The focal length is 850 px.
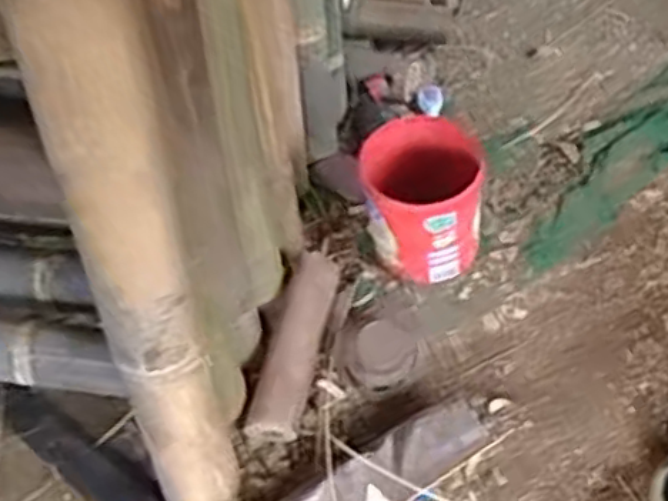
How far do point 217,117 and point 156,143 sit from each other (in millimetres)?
228

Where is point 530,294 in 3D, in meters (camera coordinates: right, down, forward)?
(0.241, 0.055, 1.020)

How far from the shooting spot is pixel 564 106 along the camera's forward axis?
3.905 feet

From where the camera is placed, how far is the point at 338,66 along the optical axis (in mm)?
1182

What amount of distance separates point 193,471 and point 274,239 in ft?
0.94

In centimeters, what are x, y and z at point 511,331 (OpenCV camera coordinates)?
(21.4, 9.8, 100.3)

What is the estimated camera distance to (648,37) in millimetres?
1235

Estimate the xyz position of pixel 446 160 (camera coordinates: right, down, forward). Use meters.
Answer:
(0.137, -0.109, 1.023)

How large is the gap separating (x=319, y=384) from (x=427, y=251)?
0.20m

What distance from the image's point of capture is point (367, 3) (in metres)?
1.24

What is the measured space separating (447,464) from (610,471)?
18.1 centimetres

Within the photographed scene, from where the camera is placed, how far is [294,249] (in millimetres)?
1103

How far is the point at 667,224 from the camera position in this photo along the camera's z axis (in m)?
1.05

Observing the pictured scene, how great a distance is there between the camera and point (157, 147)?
63.6 centimetres

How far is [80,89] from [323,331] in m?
0.49

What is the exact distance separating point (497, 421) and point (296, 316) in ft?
0.85

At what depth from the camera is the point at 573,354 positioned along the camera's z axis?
3.187 feet

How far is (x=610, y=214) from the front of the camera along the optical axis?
1057mm
